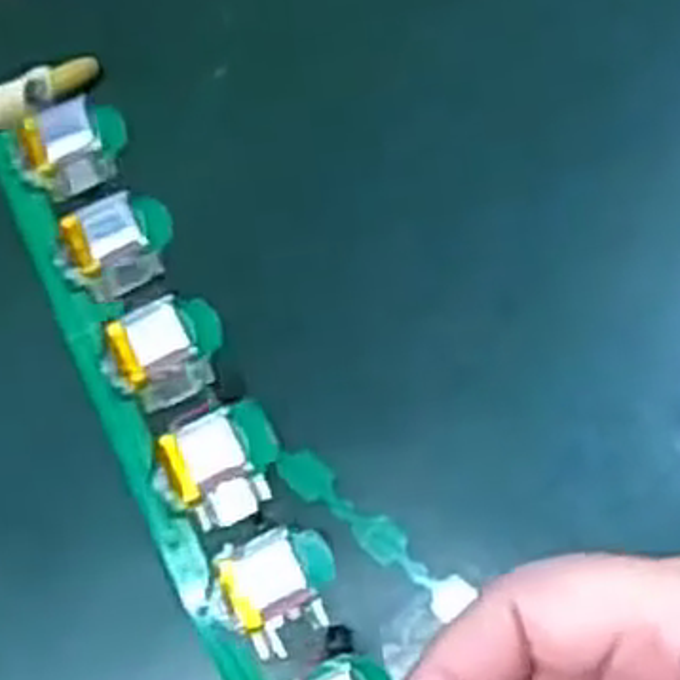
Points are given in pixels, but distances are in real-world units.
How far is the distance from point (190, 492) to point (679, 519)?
0.528 ft

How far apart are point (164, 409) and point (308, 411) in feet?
0.359

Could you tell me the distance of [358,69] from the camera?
42.6cm

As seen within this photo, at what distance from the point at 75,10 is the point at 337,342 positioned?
144 millimetres

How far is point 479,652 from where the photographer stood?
26.8 centimetres

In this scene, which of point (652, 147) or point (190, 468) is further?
point (652, 147)

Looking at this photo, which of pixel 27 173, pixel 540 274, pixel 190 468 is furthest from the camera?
pixel 540 274

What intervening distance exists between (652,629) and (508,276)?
0.170 m

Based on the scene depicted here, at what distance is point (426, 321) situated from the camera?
400mm

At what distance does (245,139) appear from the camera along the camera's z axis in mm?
417

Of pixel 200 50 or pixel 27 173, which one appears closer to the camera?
pixel 27 173

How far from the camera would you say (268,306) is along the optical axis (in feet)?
1.313

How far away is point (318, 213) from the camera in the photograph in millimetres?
410

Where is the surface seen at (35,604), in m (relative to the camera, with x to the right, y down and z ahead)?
(-0.085, 0.074, 0.382)

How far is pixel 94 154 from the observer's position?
308 millimetres

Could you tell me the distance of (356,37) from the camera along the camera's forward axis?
16.90 inches

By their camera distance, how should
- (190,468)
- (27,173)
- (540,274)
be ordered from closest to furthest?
(190,468)
(27,173)
(540,274)

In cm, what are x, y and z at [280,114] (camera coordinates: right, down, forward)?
(-1.9, -7.1, 42.0)

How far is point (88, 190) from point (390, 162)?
132mm

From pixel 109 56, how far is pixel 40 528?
152mm

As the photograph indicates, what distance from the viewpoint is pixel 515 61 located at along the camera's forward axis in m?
0.423

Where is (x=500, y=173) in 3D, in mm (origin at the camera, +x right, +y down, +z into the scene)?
(50, -52, 411)
